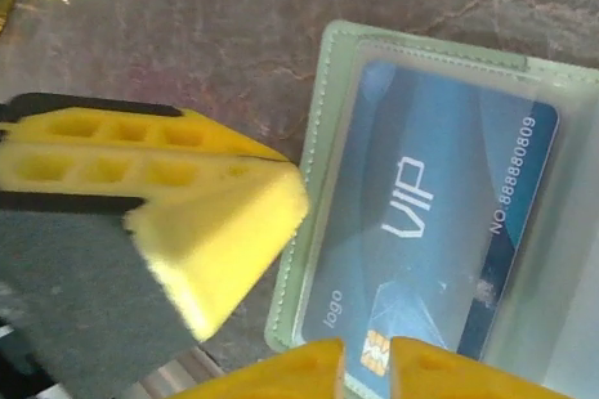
> Along whichever side is longest, how long is the blue credit card, in centimetres? No need to be exact. Answer in JSON.
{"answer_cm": 9}
